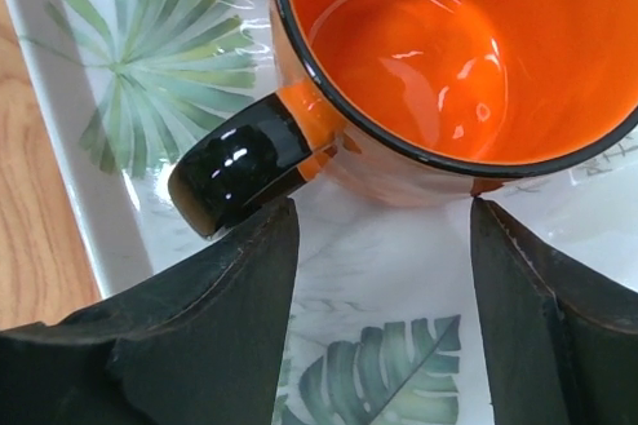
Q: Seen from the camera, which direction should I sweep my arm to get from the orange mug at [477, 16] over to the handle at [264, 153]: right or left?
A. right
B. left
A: B
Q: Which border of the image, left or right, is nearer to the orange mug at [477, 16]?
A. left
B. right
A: B
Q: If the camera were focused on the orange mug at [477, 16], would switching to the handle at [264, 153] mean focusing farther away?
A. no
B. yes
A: A
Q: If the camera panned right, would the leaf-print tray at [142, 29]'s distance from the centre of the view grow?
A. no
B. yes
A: B
